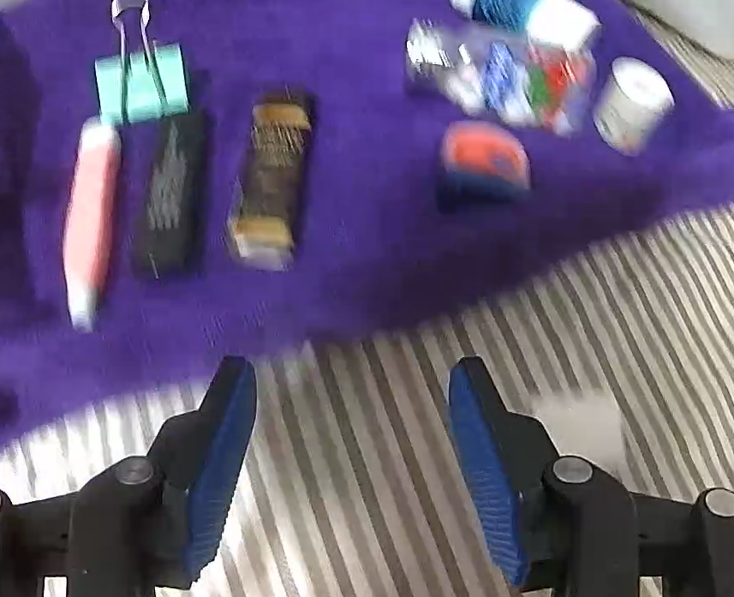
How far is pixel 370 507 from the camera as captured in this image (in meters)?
0.15

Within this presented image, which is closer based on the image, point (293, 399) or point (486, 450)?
point (486, 450)

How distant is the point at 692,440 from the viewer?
0.541 ft

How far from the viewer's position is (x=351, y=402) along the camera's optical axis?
0.553ft

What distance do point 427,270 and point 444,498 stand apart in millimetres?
72

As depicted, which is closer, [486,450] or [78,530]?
[78,530]

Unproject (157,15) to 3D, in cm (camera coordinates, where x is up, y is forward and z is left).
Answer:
(14.5, 23.0, 11.0)

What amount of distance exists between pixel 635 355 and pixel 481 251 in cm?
8.0

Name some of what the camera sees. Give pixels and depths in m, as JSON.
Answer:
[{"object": "black tube", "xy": [170, 199], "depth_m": 0.179}, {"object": "pink tube", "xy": [93, 216], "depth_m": 0.173}, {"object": "gold-black tube", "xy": [271, 173], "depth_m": 0.188}, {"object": "purple towel", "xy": [361, 259], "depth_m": 0.148}, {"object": "teal binder clip", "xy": [143, 83], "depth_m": 0.202}]

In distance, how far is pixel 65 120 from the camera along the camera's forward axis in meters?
0.20

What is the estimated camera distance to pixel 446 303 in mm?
174

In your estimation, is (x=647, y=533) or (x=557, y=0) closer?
(x=647, y=533)

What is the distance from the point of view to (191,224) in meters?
0.18

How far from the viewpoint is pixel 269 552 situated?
5.72 inches

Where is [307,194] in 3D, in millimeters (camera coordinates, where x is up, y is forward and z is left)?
(39, 197, 23)

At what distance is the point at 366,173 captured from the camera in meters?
0.20

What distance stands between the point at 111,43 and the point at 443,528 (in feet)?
0.86

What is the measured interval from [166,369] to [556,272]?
0.471ft
